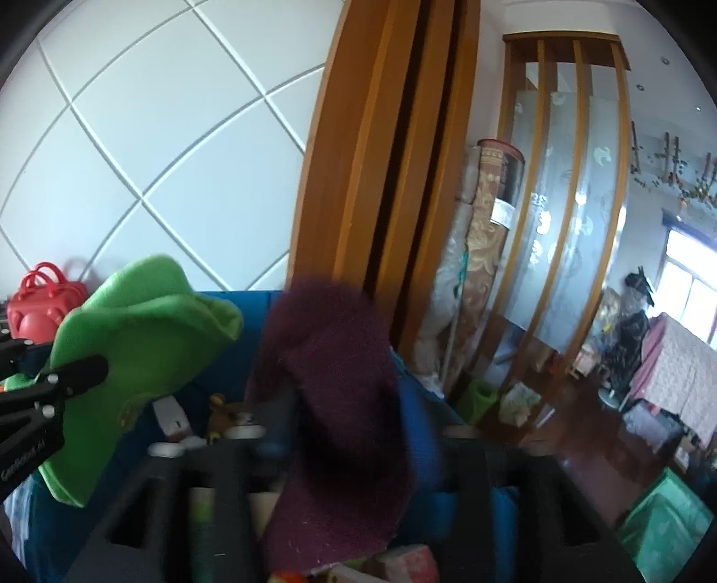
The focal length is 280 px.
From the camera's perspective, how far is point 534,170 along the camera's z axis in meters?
0.87

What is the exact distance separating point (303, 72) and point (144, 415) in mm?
873

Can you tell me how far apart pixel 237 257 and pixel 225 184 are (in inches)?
8.15

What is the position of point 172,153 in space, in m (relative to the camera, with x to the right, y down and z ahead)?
(-0.450, -0.382, 0.502)

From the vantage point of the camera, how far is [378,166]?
63.8 cm

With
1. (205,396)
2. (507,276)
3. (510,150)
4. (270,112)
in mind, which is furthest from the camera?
(507,276)

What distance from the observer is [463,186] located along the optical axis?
0.84m

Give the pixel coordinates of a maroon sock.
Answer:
(341, 404)

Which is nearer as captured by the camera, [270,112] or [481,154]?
[270,112]

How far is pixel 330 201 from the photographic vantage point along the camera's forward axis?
662 millimetres

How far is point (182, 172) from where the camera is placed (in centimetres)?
53.9

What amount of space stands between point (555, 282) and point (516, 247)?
0.22 metres

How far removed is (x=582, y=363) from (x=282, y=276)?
311.5 cm

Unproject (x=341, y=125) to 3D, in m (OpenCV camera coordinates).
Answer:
(-0.028, -0.446, 0.579)

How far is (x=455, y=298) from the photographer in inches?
37.10

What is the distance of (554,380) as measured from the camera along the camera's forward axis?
88.0cm

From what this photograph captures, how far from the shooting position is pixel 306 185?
61.6 centimetres

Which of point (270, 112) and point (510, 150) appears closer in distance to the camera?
point (270, 112)
